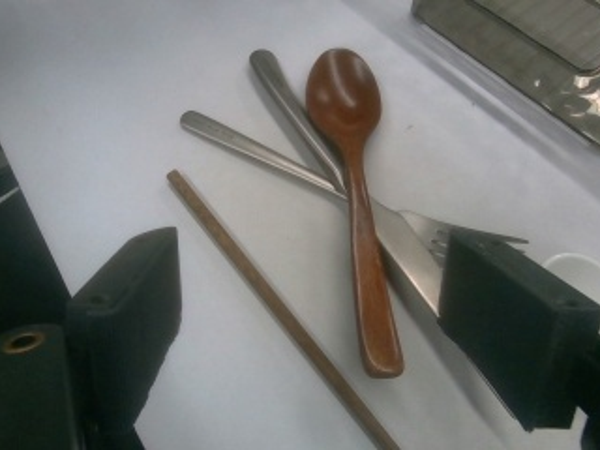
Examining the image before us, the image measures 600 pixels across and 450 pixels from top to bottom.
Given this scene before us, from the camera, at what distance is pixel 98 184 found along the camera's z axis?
8.82 inches

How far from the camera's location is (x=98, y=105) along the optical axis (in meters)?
0.249

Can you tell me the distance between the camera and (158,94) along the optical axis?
25.0 centimetres

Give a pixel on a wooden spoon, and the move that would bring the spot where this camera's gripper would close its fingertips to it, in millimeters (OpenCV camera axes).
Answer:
(359, 225), offset (25, -6, 76)

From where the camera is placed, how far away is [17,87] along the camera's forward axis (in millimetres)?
258

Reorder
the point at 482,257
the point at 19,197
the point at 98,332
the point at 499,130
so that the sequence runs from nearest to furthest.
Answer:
the point at 98,332 → the point at 482,257 → the point at 499,130 → the point at 19,197

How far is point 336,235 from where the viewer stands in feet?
0.678

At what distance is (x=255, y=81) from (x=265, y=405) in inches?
7.26

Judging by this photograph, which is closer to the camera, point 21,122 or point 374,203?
point 374,203

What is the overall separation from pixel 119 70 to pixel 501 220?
0.246 metres

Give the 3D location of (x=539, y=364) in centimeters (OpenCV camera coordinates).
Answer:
(4.1, 2.4, 7.2)

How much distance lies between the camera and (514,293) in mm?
77

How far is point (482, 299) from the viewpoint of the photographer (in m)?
0.086

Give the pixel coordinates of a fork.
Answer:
(424, 225)

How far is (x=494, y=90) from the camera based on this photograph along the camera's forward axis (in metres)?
0.242

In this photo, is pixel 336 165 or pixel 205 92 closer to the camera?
pixel 336 165

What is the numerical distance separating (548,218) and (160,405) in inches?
8.00

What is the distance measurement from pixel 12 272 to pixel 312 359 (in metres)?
0.207

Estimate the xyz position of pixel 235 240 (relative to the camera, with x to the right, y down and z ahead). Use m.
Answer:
(-0.033, 0.008, 0.207)
